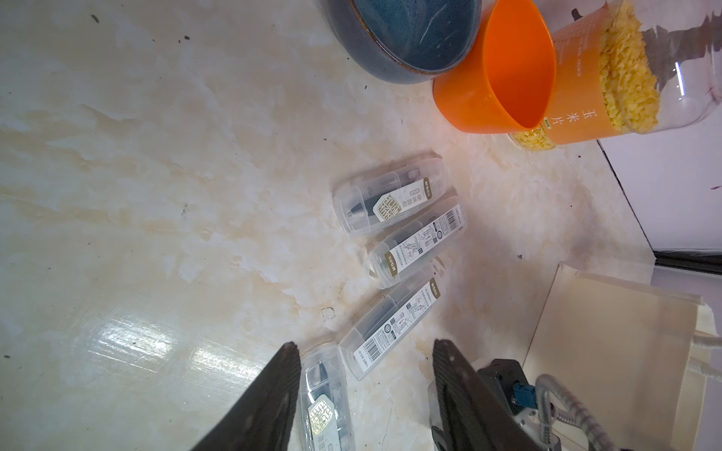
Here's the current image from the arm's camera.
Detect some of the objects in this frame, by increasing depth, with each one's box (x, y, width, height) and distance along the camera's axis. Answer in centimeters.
1. clear plastic case: [298, 343, 57, 108]; 21.9 cm
2. clear plastic case: [333, 158, 115, 80]; 23.1 cm
3. clear plastic case: [339, 260, 110, 120]; 24.4 cm
4. blue ceramic bowl: [320, 0, 161, 84]; 24.7 cm
5. clear plastic case: [364, 196, 103, 93]; 25.1 cm
6. orange plastic cup: [433, 0, 124, 133]; 29.6 cm

